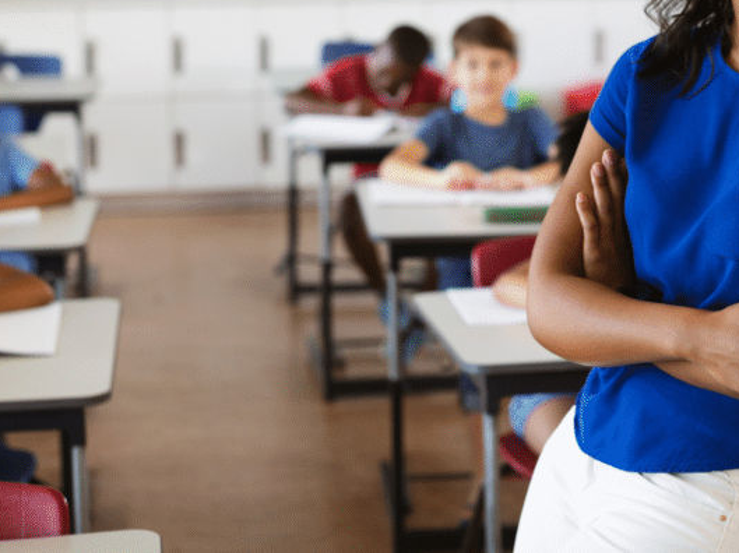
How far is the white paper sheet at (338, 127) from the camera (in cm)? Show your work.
Opposite edges: (283, 127), (390, 130)
Real span ~ 31.4 cm
Span in pixels = sqrt((390 - 283)**2 + (130 - 127)**2) = 107 px
Focal length ~ 1390 px
Distance = focal length * real span / span in pixels = 1390 * 31.4 / 107 = 407.9 cm
